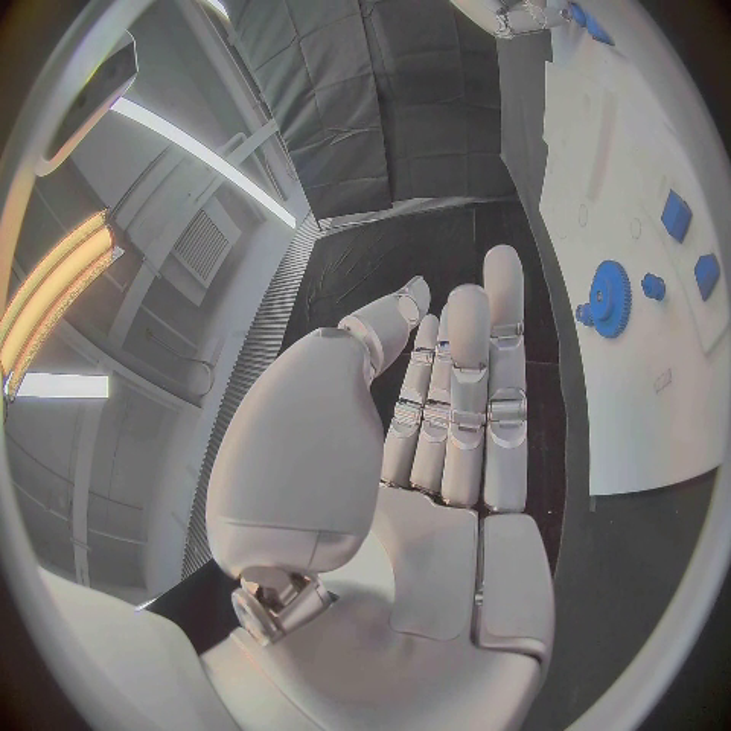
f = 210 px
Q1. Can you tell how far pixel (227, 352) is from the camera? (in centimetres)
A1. 133.2

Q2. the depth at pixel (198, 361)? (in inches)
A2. 46.4

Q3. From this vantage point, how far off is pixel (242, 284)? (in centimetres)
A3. 148.8

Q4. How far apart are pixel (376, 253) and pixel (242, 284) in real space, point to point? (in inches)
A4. 45.6

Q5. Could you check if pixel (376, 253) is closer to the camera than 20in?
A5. no

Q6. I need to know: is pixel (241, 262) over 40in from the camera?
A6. yes

